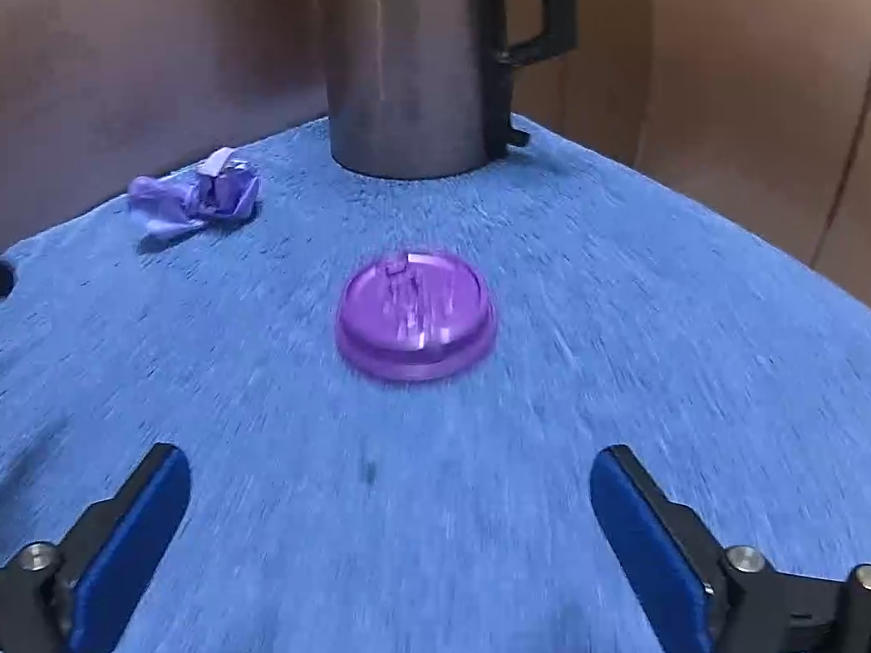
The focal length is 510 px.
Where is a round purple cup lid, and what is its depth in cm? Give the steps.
Location: (418, 314)
Endpoints: (337, 317), (495, 317)
Size in the image = 495 - 337 = 158 px
Real size ~ 7.5 cm
Depth = focal length * real size / size in the image = 510 * 7.5 / 158 = 24.2 cm
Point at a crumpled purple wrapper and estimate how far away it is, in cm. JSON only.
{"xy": [202, 194], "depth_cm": 33.4}
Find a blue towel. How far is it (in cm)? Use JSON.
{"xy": [670, 307], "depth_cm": 25.1}
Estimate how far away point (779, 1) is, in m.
0.551
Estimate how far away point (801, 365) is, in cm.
20.8
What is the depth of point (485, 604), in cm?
15.2
